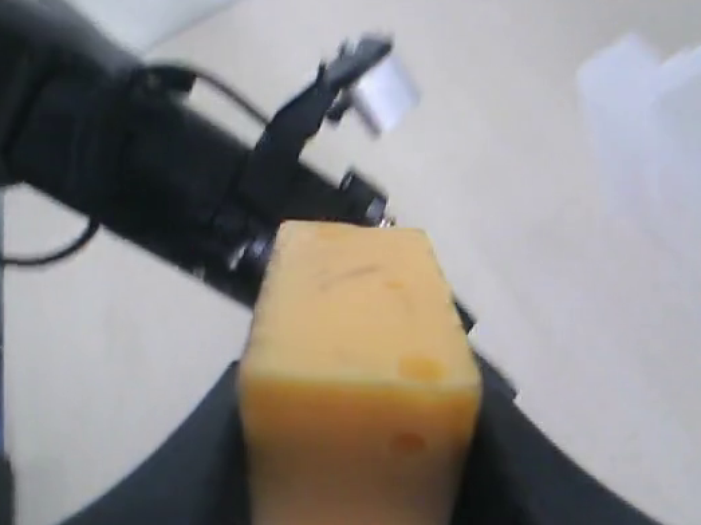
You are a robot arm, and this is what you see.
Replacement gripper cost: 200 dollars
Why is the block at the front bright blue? The block at the front isn't blue; it is a yellowish orange.
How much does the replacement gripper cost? The replacement gripper costs 200 dollars.
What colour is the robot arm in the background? The robot arm is black.
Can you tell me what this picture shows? A blocky object is held up close to the camera, with a robot arm and a pale surface blurred behind it.
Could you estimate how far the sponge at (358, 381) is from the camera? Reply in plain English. 9.3 centimeters, roughly.
